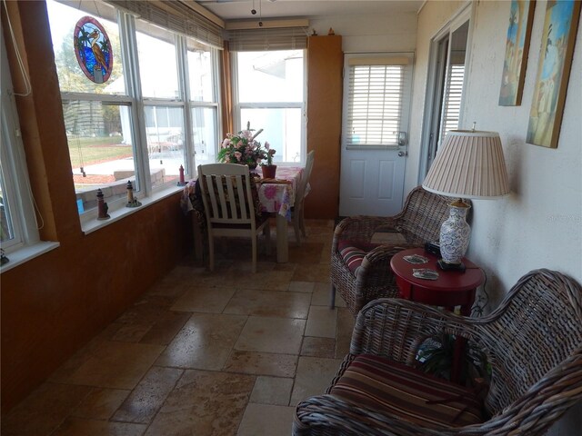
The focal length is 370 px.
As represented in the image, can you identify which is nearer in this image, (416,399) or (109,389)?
(416,399)

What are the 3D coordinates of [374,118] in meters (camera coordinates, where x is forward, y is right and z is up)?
(4.44, 0.99, 1.18)

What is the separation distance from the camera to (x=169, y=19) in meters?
3.14

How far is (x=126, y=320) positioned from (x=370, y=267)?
1650 millimetres

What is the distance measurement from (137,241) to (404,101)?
3.30 metres

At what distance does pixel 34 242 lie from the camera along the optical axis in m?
1.92

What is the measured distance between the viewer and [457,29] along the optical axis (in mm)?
2727

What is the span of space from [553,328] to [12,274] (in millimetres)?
2113

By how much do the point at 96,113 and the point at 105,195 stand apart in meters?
0.54

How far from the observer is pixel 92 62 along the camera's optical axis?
2359 mm

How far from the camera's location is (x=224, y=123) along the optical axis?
461cm

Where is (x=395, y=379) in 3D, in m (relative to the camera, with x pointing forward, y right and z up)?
(1.29, 0.36, -0.56)

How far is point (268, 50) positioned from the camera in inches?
173

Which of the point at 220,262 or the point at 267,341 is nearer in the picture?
the point at 267,341

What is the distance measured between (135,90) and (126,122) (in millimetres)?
257

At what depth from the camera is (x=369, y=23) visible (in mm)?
4195

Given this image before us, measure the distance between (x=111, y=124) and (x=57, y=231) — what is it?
0.95 meters

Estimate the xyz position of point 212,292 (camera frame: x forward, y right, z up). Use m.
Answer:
(2.87, -0.60, -0.58)

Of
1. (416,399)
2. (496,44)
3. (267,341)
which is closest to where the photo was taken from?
(416,399)

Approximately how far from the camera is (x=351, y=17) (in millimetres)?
4211

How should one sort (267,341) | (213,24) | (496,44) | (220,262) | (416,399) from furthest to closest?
(213,24) → (220,262) → (267,341) → (496,44) → (416,399)

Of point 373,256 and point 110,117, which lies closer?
point 373,256

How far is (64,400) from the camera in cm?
179
